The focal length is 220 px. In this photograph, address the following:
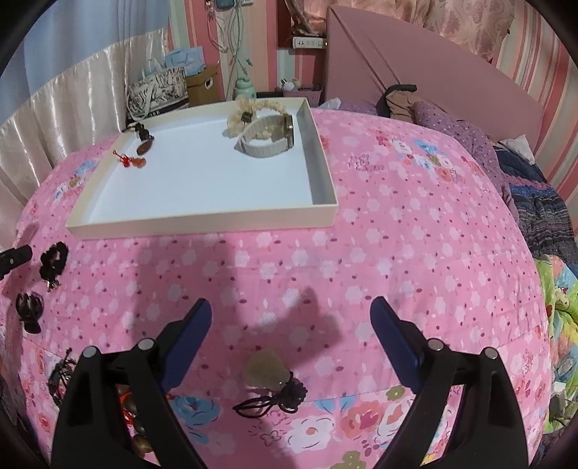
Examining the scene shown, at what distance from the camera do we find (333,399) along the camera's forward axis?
0.433 feet

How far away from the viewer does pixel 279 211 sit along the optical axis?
0.618ft

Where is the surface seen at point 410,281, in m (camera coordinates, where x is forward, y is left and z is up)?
(0.181, -0.112, -0.041)

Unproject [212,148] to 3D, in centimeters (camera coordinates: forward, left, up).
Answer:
(28.7, 11.0, 12.7)

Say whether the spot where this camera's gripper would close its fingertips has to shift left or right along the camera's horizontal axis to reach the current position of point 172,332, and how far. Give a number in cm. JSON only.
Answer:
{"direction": "left", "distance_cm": 5.0}

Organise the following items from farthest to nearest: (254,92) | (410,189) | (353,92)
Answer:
1. (254,92)
2. (353,92)
3. (410,189)

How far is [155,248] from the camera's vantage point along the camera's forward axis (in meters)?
0.202

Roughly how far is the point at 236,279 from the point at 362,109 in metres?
1.026

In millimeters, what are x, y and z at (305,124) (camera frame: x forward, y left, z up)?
(303, -24, 169)

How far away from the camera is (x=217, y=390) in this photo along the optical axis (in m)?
0.134

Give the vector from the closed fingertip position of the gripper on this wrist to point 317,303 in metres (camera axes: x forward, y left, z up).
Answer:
(0.047, -0.022, -0.018)

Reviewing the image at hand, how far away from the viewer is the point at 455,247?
0.646 ft

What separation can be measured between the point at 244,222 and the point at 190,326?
125 millimetres

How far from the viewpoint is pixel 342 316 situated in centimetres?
17.0

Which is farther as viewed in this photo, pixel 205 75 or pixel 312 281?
pixel 205 75

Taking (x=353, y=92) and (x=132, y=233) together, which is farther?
(x=353, y=92)

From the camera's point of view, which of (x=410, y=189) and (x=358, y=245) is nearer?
(x=358, y=245)

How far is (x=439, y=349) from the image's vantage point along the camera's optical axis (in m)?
0.063

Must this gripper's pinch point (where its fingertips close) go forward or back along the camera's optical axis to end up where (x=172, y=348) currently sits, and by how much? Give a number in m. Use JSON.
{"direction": "back", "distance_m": 0.061}

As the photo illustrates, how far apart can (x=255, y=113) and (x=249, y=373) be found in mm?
319

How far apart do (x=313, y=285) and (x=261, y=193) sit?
0.380 feet

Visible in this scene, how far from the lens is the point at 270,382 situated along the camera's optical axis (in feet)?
0.452

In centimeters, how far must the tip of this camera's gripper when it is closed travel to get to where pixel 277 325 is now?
5.1

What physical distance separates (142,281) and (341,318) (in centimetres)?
18.8

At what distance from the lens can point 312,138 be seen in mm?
269

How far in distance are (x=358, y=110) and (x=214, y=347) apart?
104.8 cm

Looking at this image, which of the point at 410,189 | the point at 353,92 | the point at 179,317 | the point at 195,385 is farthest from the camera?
the point at 353,92
